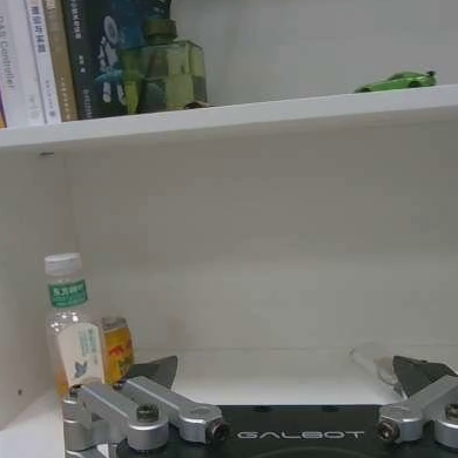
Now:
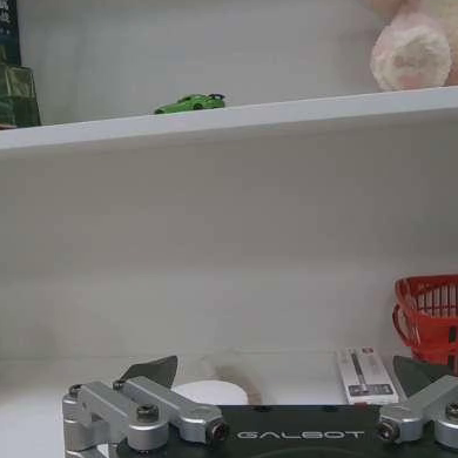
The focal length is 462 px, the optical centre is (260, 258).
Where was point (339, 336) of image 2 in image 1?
out of view
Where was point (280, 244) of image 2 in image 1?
[436, 233]
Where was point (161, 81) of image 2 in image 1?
[319, 63]
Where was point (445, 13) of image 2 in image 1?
out of view
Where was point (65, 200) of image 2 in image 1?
[207, 186]
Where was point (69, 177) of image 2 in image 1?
[214, 163]
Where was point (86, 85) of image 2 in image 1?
[237, 67]
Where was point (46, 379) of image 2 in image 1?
[189, 372]
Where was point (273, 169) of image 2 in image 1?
[434, 155]
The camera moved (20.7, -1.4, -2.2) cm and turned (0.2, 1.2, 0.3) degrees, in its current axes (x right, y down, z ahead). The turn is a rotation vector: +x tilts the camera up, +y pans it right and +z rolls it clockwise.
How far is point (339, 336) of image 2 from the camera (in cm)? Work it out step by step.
Same point in image 1: out of view, so can't triangulate
Depth by eye ≈ 69.9 cm
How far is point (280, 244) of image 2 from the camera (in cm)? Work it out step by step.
Same point in image 1: (436, 233)
Lens distortion: small
With the camera's turn undone = (436, 233) rotated by (-0.2, -1.2, -0.3) degrees = (425, 234)
Disparity in x = 425 − 280 = 145 px
Pixels from centre = 425 − 260 = 165 px
Depth = (focal length × move right − pixels from centre × move ahead) ÷ disparity = (462 × 20.7 − 165 × (-2.2)) ÷ 145 = (9563.4 − (-363)) ÷ 145 = 9926.4 ÷ 145 = 68.5 cm
